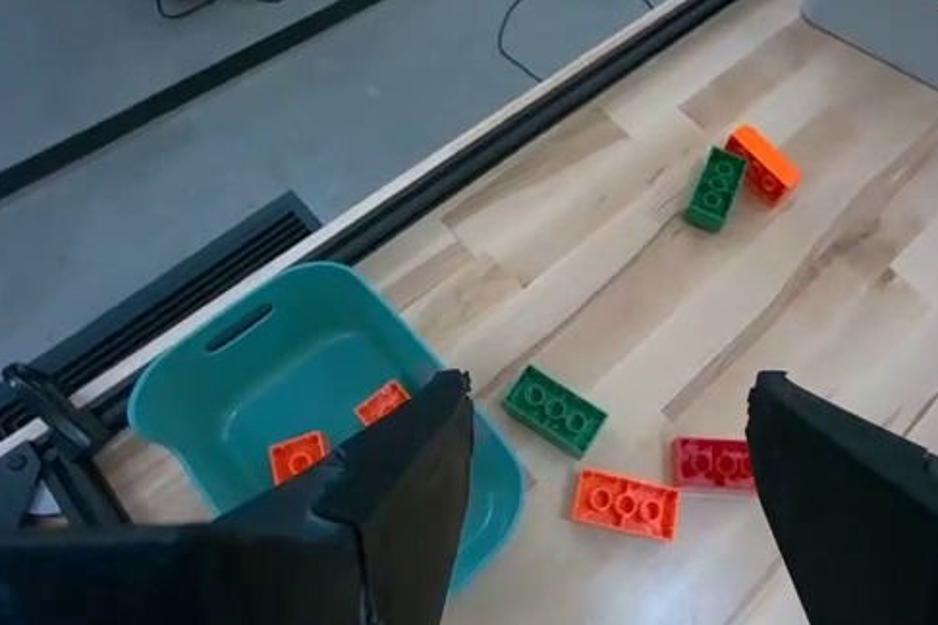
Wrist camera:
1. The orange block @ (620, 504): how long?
6.5 centimetres
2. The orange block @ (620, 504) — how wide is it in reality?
3.3 centimetres
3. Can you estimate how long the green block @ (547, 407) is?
6.1 centimetres
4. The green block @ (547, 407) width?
3.5 centimetres
